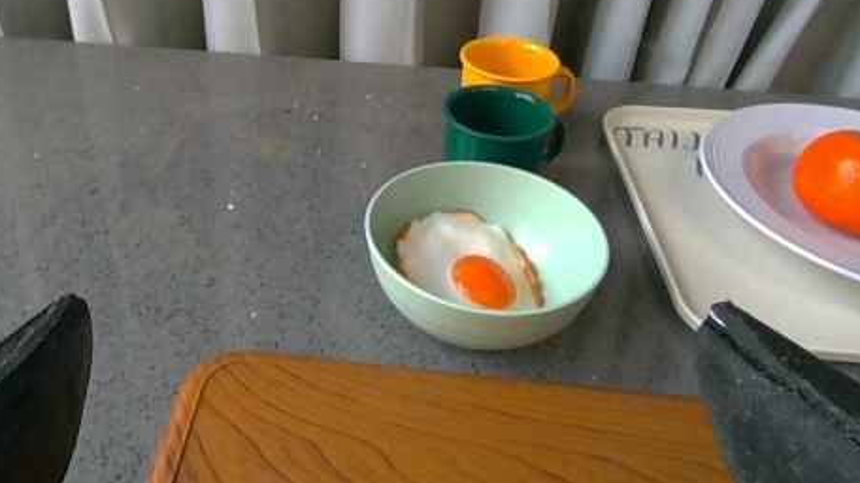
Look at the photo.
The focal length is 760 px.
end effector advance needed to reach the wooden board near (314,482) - 132 millimetres
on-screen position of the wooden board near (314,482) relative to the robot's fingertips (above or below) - below
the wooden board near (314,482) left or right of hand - left
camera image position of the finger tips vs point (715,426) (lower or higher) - higher
